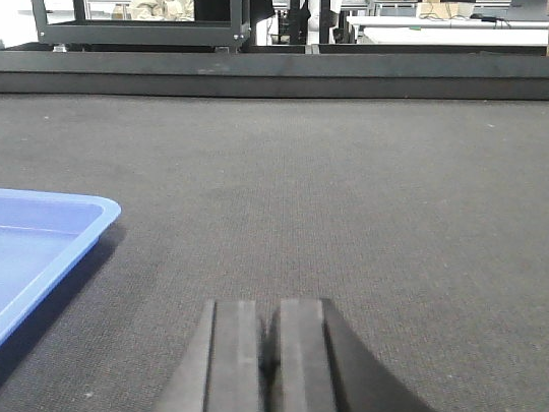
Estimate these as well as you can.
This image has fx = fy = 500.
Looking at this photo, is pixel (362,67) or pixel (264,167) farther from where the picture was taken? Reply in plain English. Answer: Pixel (362,67) is further.
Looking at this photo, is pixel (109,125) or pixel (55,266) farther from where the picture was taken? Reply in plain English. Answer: Pixel (109,125) is further.
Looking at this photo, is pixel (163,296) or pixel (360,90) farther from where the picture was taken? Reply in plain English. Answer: Pixel (360,90) is further.
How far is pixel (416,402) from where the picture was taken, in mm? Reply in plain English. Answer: About 82 mm from the camera.
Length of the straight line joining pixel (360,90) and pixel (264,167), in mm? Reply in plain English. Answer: Somewhere around 407 mm.
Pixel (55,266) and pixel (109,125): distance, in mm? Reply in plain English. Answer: The distance is about 462 mm.
